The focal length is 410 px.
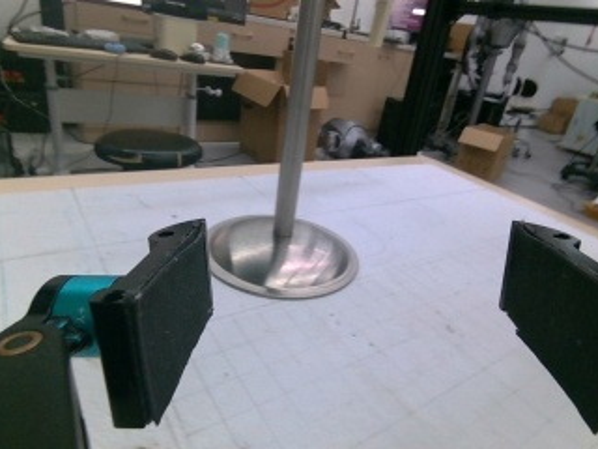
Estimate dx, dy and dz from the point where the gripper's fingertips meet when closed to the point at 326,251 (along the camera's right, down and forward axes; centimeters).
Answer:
(1.1, 1.8, 27.4)

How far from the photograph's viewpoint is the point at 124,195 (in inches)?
17.81

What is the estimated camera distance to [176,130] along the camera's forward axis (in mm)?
2093

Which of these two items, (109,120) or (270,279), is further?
(109,120)

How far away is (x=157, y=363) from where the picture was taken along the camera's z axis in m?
0.073

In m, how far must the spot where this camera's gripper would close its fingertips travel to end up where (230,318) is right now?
0.202

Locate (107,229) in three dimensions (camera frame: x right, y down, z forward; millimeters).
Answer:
(-177, 4, 383)

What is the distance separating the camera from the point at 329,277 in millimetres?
352

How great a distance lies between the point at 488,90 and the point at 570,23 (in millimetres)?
2695

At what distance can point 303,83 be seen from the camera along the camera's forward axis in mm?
314

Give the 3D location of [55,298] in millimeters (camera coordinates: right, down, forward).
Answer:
(-46, 14, 79)

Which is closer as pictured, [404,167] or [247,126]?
[404,167]

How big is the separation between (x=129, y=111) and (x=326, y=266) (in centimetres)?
185.7

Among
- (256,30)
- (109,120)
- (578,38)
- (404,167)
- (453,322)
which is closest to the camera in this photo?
(453,322)

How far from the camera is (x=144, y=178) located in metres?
0.503

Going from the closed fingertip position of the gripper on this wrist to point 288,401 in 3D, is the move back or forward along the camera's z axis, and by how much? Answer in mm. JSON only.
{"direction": "forward", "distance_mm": 124}

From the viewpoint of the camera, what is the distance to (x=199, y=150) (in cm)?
128.2

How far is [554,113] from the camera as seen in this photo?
393.2cm

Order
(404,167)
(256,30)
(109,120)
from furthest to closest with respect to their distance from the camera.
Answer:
(256,30), (109,120), (404,167)

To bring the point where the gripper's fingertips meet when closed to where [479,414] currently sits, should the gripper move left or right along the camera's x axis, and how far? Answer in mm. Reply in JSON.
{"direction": "right", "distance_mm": 97}

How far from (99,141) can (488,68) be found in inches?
124.54

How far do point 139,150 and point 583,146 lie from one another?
389.3 cm

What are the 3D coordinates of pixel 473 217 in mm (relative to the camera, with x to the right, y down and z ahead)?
(238, -9, 542)

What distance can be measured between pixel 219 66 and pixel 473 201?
128.6 cm

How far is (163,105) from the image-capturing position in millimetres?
1984

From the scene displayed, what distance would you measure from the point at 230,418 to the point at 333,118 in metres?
3.002
